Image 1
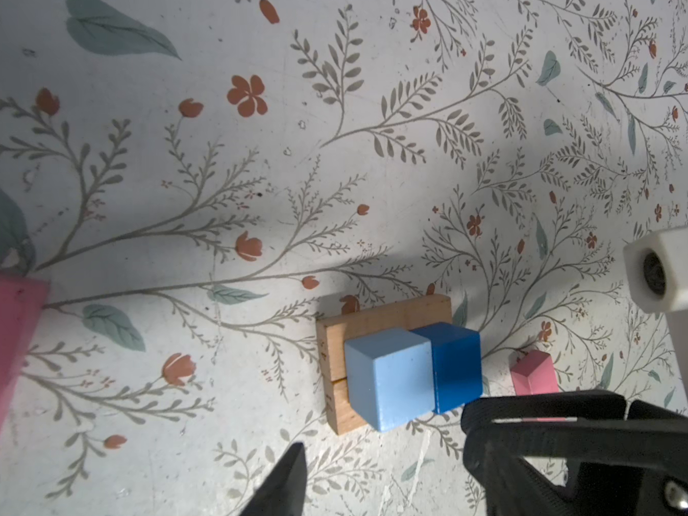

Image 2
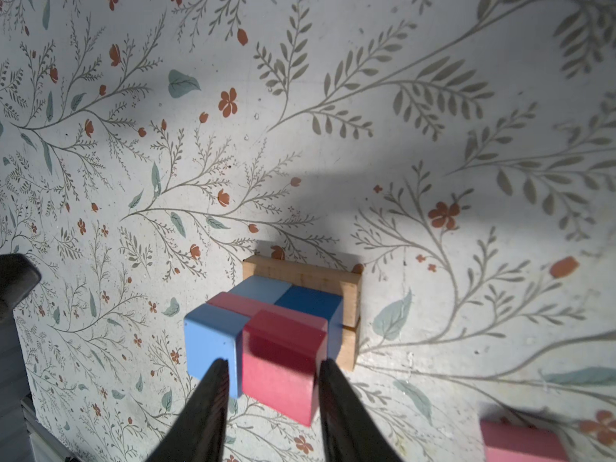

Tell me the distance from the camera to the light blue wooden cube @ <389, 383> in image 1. 5.5 in
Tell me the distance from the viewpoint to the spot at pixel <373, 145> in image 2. 5.6 in
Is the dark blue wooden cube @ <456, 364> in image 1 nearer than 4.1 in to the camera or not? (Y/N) N
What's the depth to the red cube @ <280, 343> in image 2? 3.7 in
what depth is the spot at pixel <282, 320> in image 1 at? 6.5 in
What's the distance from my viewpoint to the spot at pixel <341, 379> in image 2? 3.3 in
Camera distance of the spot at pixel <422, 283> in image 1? 7.8 in
